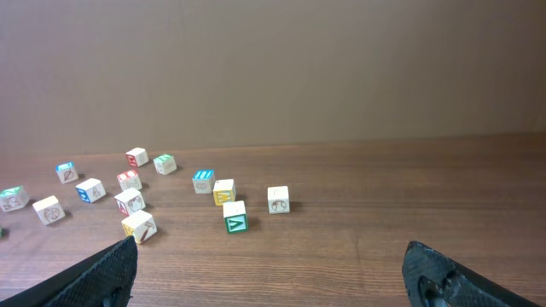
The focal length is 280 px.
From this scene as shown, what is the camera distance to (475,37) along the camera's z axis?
50.4cm

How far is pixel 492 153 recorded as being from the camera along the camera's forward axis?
0.506 m

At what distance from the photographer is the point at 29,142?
689 mm

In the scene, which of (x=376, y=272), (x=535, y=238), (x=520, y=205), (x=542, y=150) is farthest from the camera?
(x=542, y=150)

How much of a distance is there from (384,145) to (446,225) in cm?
25.0

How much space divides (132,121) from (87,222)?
0.278 m

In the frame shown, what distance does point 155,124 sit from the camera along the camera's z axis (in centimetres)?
63.9

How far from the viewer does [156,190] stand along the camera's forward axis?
1.632 ft

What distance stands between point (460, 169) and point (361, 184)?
0.178 meters

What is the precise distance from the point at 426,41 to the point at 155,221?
1.868ft

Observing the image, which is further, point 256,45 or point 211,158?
point 211,158

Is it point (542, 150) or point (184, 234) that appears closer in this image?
point (184, 234)

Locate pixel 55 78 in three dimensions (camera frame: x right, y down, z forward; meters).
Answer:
(-0.476, -0.165, 0.607)

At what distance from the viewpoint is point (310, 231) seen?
36.6cm

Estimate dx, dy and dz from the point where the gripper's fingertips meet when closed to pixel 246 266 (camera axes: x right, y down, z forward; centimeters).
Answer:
(-2.8, 9.8, 22.8)

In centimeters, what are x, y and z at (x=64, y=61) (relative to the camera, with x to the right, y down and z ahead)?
(-44.4, -19.6, 59.0)

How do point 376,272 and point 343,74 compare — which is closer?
point 376,272

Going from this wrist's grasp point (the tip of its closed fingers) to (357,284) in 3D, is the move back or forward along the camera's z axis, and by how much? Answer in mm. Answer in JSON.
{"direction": "forward", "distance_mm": 193}

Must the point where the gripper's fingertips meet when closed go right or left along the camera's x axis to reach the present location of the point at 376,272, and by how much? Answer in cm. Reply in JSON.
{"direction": "right", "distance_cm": 11.6}

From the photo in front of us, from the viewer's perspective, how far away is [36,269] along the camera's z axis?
1.144 feet

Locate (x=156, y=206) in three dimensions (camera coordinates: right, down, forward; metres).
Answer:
(-0.187, 0.089, 0.452)

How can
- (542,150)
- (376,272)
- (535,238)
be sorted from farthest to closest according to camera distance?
(542,150), (535,238), (376,272)

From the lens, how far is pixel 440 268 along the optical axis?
0.247 feet

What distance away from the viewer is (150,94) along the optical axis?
0.607m

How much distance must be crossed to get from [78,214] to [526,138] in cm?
84.1

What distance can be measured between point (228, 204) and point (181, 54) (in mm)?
349

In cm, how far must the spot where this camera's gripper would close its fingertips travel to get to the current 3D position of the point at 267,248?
26.4
